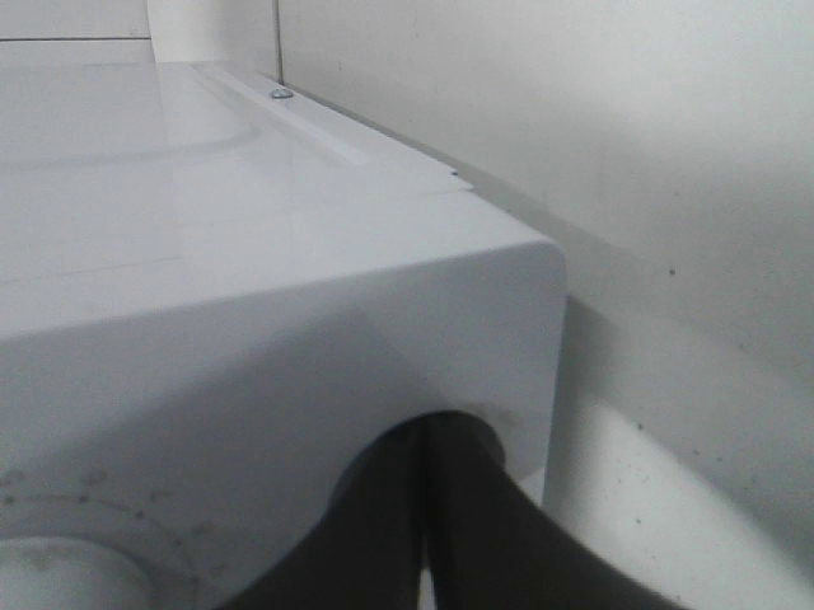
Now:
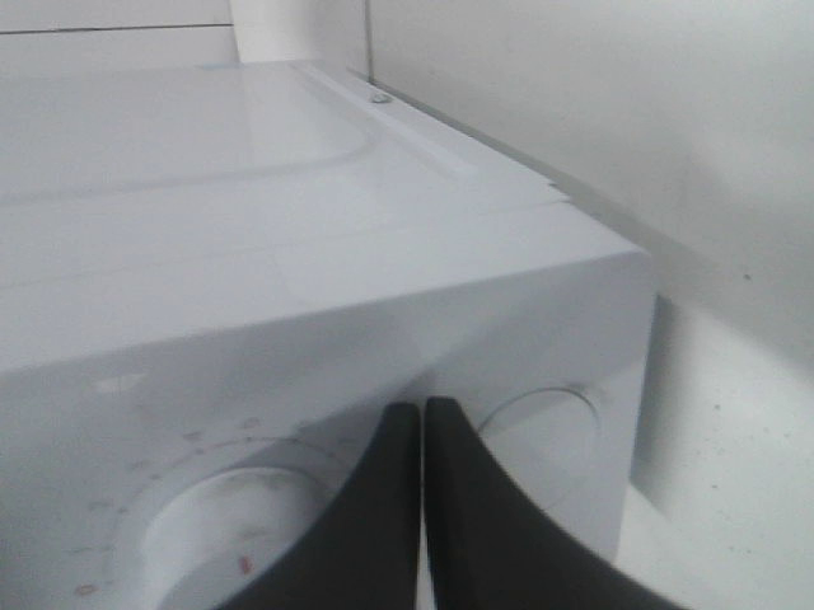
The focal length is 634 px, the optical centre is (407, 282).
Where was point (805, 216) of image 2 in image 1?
[735, 196]
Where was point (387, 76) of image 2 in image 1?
[296, 77]
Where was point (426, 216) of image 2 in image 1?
[302, 201]
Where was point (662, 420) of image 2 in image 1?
[580, 444]
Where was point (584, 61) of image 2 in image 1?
[492, 39]
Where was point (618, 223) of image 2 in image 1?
[530, 219]
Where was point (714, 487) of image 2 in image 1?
[638, 521]
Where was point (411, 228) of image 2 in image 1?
[280, 212]
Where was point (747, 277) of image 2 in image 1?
[670, 273]
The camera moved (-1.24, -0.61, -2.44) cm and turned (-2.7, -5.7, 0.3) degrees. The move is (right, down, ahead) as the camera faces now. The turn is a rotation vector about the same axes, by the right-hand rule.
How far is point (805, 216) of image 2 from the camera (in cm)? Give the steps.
In image 1: (735, 196)
Lens distortion: small
Without the rotation = (735, 196) rotated by (2.7, 5.7, -0.3) degrees = (822, 157)
Parallax in y = 157 − 216 = -59 px
Pixels from centre = 157 − 282 = -125 px
Depth = (focal length × move down − pixels from centre × move ahead) ÷ parallax = (634 × (-0.61) − (-125) × (-2.44)) ÷ (-59) = (-386.74 − 305) ÷ (-59) = -691.74 ÷ (-59) = 11.7 cm
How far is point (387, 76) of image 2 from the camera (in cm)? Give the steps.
In image 1: (296, 77)
Lens distortion: small
Without the rotation = (296, 77) rotated by (2.7, 5.7, -0.3) degrees = (358, 47)
Parallax in x = 358 − 387 = -29 px
Pixels from centre = 358 − 407 = -49 px
Depth = (focal length × move right − pixels from centre × move ahead) ÷ parallax = (634 × (-1.24) − (-49) × (-2.44)) ÷ (-29) = (-786.16 − 119.56) ÷ (-29) = -905.72 ÷ (-29) = 31.2 cm
